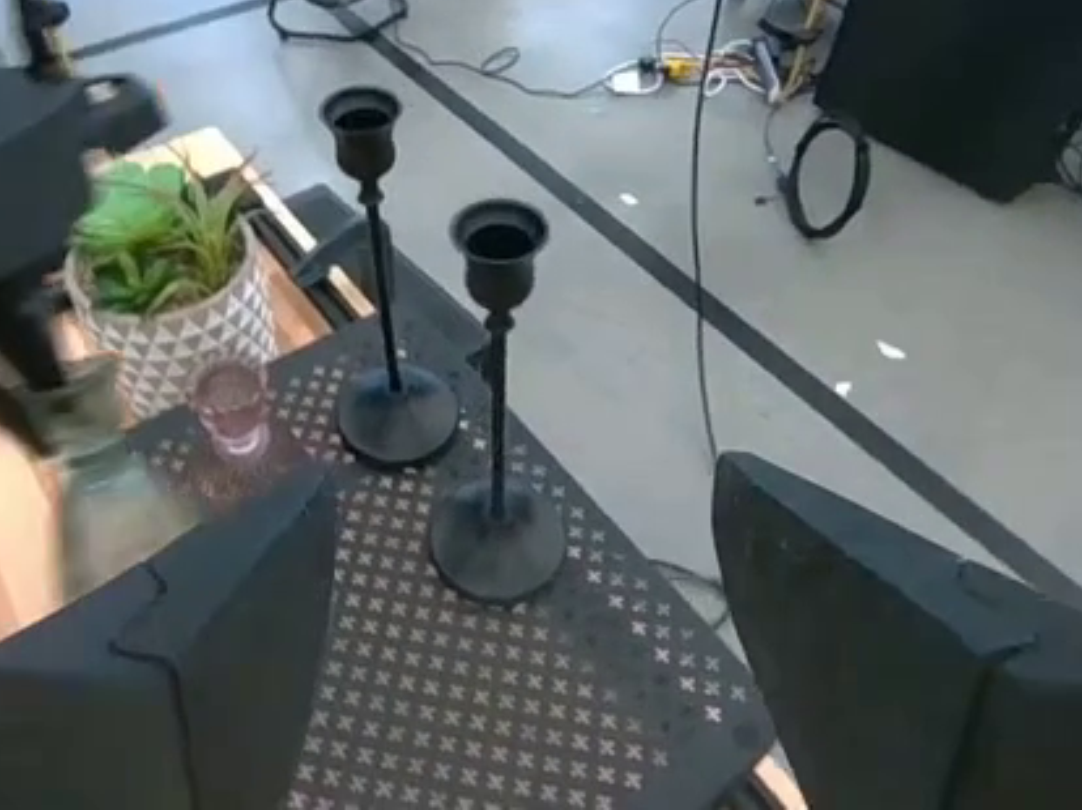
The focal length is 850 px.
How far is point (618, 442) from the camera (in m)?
1.721
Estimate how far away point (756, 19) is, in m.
2.818
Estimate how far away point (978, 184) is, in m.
2.257
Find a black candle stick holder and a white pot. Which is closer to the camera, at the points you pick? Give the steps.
Black candle stick holder: at (497, 521), depth ≈ 41.9 cm
White pot: at (165, 343), depth ≈ 56.3 cm
Depths: 41.9 < 56.3
Closer to the camera: black candle stick holder
